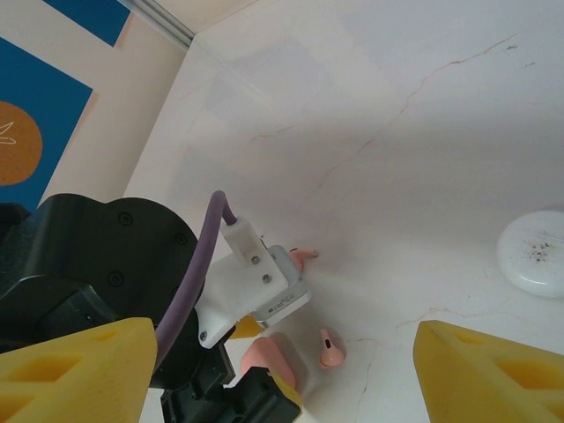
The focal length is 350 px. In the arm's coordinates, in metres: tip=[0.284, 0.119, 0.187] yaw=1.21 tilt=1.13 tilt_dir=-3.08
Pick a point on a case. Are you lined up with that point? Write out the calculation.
Case: at (269, 357)
Where the gripper would land if it went straight down: (472, 372)
Gap right in the picture ≈ -0.155 m
Gap up in the picture ≈ 0.016 m
Picture right, in the arm's axes = (cos(yaw), sin(yaw)) = (cos(1.21), sin(1.21)) = (0.353, 0.936)
Picture up, in the arm's axes = (-sin(yaw), cos(yaw)) = (-0.936, 0.353)
Move = gap right × picture right + gap up × picture up = -0.155 × (0.353, 0.936) + 0.016 × (-0.936, 0.353) = (-0.070, -0.139) m
Goal = tip + move = (0.284, 0.119) + (-0.070, -0.139) = (0.214, -0.020) m
Distance to move = √((-0.070)² + (-0.139)²) = 0.156 m
Lined up (within 0.02 m)? 0.156 ≥ 0.02, so no
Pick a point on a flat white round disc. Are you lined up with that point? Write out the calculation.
Flat white round disc: at (533, 250)
Where the gripper would land if it went straight down: (472, 372)
Gap right in the picture ≈ 0.052 m
Gap up in the picture ≈ 0.059 m
Picture right, in the arm's axes = (cos(yaw), sin(yaw)) = (cos(1.21), sin(1.21)) = (0.353, 0.936)
Picture up, in the arm's axes = (-sin(yaw), cos(yaw)) = (-0.936, 0.353)
Move = gap right × picture right + gap up × picture up = 0.052 × (0.353, 0.936) + 0.059 × (-0.936, 0.353) = (-0.037, 0.069) m
Goal = tip + move = (0.284, 0.119) + (-0.037, 0.069) = (0.247, 0.188) m
Distance to move = √((-0.037)² + 0.069²) = 0.078 m
Lined up (within 0.02 m)? 0.078 ≥ 0.02, so no
